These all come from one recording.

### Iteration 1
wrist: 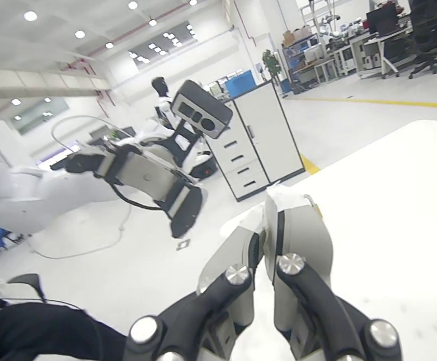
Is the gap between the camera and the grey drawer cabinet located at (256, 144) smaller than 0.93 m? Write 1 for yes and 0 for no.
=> 0

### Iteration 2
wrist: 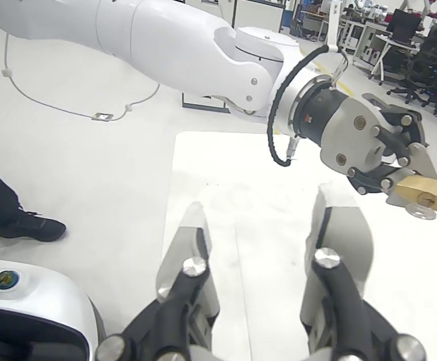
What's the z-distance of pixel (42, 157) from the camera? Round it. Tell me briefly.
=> Close to 1.7 m.
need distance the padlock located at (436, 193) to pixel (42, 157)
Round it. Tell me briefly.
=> Roughly 2.0 m in a straight line.
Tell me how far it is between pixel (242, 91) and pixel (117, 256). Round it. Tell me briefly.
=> ~1.1 m
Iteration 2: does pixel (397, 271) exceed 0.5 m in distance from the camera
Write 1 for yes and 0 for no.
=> 0
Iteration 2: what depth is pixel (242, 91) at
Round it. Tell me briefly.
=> Around 0.3 m.
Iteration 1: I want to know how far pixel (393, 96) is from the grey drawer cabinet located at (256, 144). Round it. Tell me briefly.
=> I get 2.3 m.
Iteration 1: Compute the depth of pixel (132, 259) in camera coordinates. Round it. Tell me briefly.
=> Approximately 2.5 m.
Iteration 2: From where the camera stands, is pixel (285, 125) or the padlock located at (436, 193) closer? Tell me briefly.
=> I'd say the padlock located at (436, 193).
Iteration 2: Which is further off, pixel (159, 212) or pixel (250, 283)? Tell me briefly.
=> My answer is pixel (159, 212).
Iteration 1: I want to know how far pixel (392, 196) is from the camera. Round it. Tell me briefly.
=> I'd say 0.4 m.
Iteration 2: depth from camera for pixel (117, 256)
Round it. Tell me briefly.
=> About 1.2 m from the camera.
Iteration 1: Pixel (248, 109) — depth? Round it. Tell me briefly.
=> 2.1 m or so.
